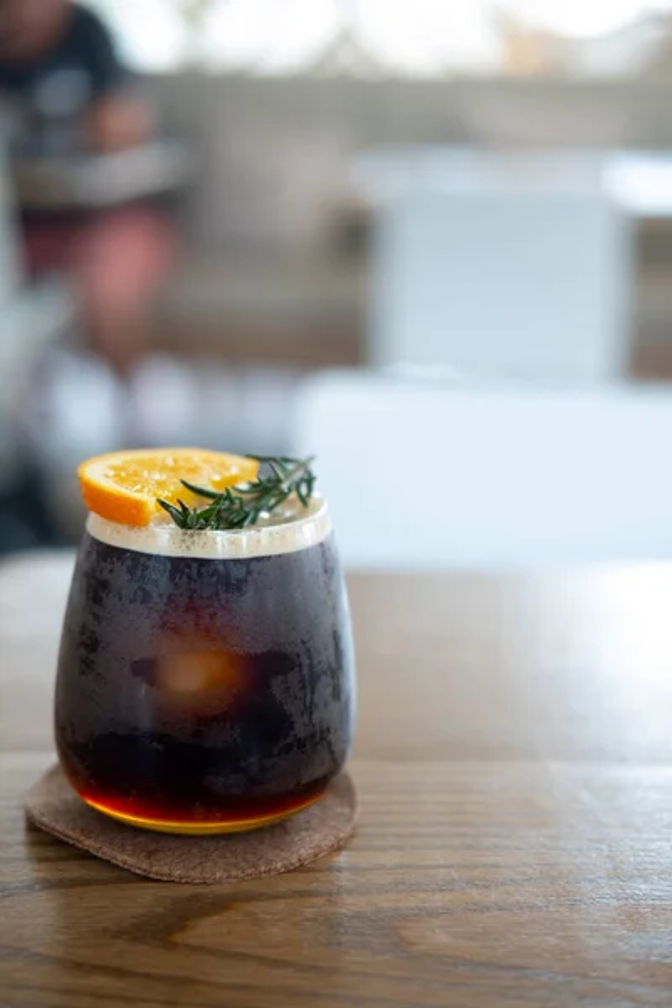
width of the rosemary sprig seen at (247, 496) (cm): 2
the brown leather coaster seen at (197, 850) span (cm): 9
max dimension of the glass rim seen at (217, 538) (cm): 7
